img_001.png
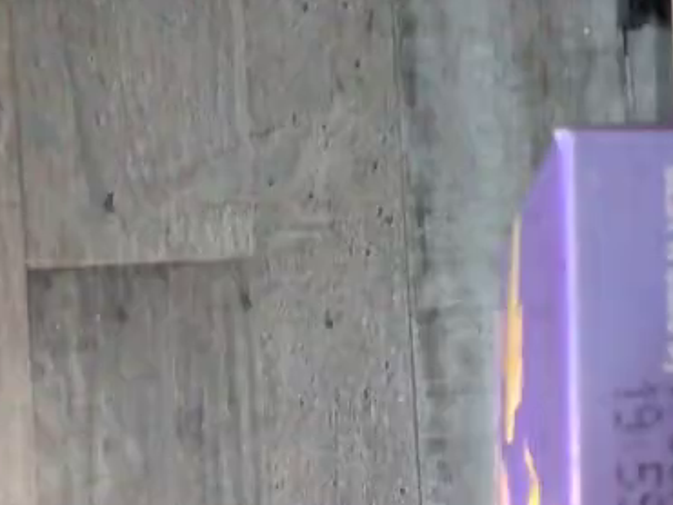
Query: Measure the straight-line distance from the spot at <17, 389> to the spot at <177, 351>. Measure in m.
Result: 0.061 m.
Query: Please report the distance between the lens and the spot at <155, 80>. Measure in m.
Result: 0.422 m.
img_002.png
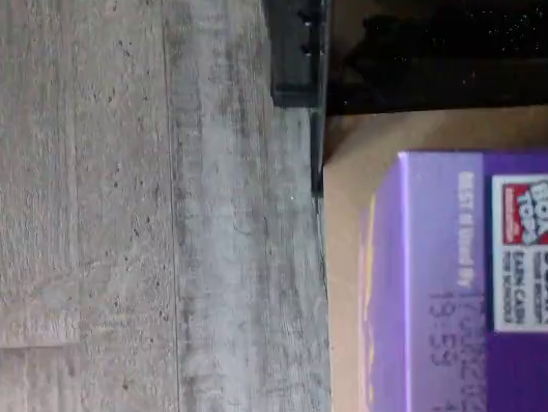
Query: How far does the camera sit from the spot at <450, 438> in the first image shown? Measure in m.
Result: 0.410 m.
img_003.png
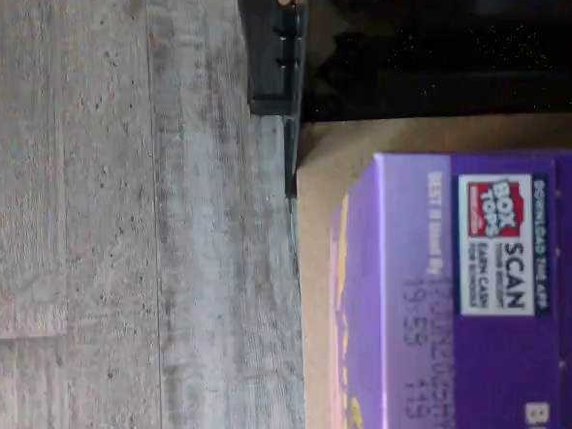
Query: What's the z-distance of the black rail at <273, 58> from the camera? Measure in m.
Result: 0.288 m.
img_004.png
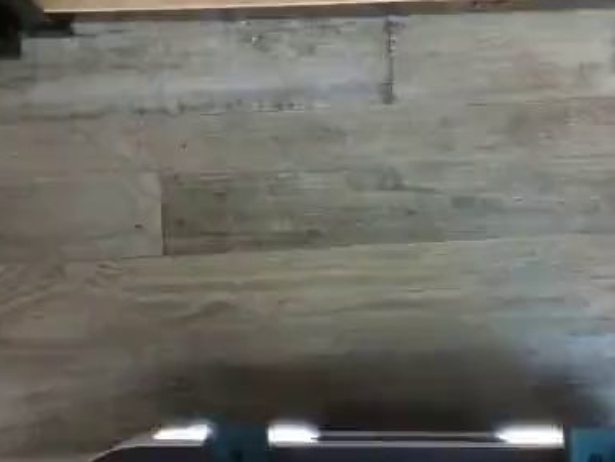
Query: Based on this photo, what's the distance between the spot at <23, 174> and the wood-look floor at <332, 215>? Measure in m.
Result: 0.317 m.
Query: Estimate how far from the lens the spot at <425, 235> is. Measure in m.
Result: 0.985 m.
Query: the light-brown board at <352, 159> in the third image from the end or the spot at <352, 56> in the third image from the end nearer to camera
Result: The spot at <352, 56> in the third image from the end.
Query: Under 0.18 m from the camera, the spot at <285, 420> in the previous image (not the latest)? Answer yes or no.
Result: No.
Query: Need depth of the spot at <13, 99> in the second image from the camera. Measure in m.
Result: 0.390 m.
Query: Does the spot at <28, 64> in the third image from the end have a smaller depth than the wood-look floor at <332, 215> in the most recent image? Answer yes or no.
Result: Yes.
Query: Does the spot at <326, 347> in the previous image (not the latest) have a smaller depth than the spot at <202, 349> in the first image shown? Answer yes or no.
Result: Yes.
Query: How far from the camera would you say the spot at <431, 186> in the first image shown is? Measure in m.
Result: 0.413 m.
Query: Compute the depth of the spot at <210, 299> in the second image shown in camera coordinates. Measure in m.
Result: 0.373 m.
